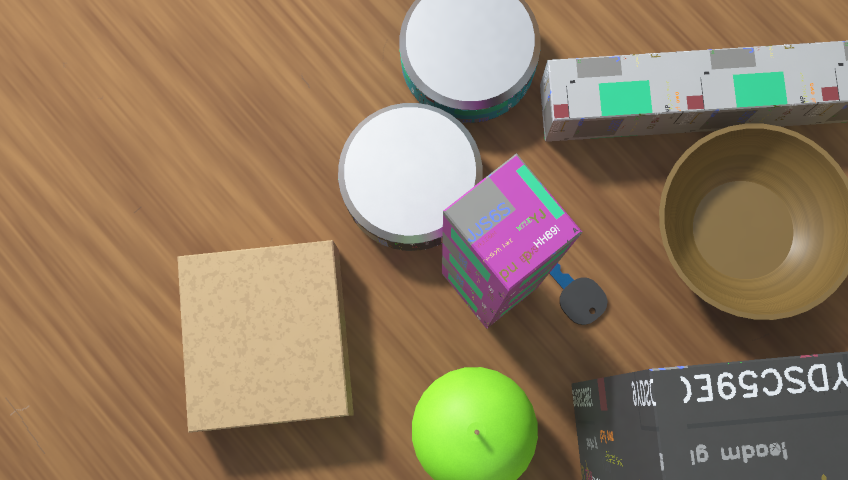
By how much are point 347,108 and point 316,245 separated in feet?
0.330

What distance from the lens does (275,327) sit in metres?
0.547

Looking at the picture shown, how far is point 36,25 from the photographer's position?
618mm

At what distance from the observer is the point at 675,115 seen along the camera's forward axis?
56.0cm

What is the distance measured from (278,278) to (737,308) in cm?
26.4

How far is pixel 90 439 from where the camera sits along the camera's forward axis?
1.879 ft

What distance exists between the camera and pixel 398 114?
22.35 inches

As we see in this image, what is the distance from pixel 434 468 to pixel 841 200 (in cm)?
28.3

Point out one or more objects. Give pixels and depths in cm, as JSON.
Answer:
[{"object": "can", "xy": [407, 173], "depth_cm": 56.1}, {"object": "bowl", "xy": [757, 221], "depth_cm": 58.5}]

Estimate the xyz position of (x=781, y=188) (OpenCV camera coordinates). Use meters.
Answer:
(0.217, -0.031, 0.585)

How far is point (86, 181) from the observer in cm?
60.0

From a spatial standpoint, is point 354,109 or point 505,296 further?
point 354,109

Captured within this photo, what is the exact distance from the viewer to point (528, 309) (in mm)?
582

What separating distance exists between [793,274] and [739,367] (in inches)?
9.38

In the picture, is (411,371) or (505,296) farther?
(411,371)

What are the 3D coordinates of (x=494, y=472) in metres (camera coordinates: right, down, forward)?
(0.037, 0.123, 0.509)

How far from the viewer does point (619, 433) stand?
0.431m

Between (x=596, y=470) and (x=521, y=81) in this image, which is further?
(x=521, y=81)
